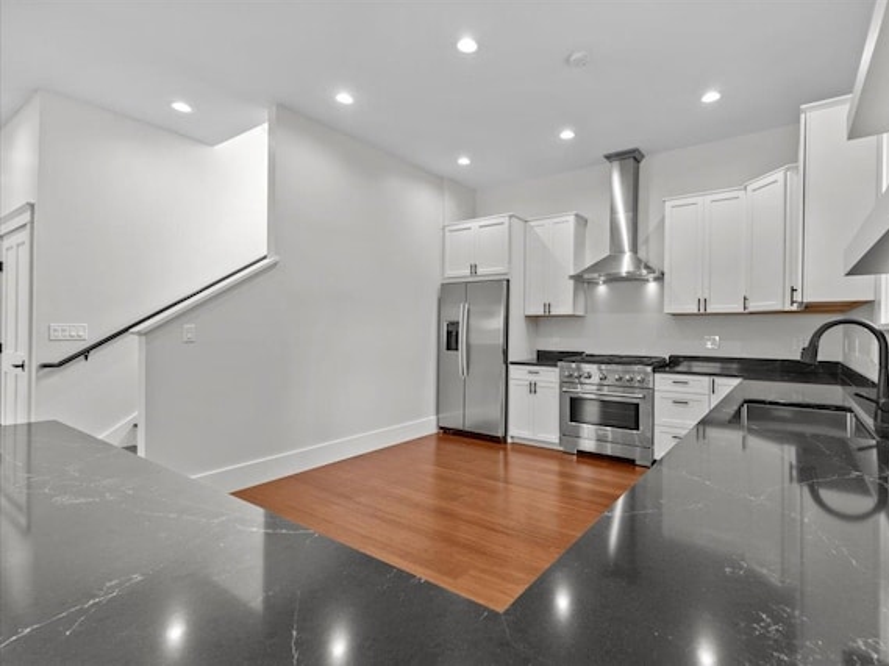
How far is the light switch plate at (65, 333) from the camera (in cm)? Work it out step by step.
Edges: (48, 332), (88, 332)
Physical span ≈ 29.4 cm
Span in pixels = 88 - 48 = 40 px
Focal length ≈ 440 px
Depth = focal length × physical span / span in pixels = 440 × 29.4 / 40 = 323.4 cm
